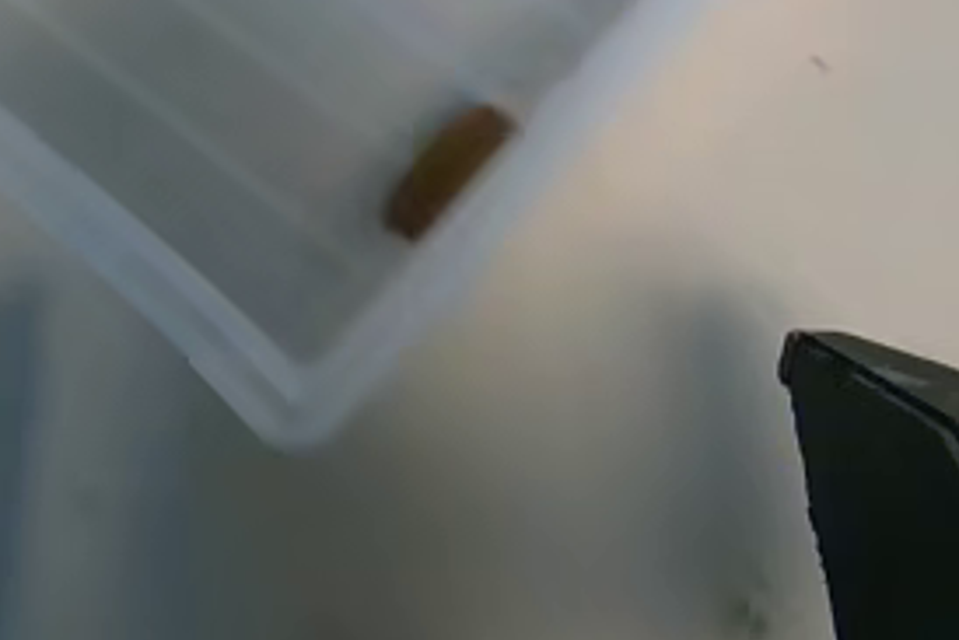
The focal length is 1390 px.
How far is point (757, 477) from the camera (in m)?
0.145
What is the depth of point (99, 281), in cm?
16.5
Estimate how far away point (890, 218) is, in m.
0.152
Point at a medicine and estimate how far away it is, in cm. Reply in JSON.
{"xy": [442, 166], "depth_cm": 16.3}
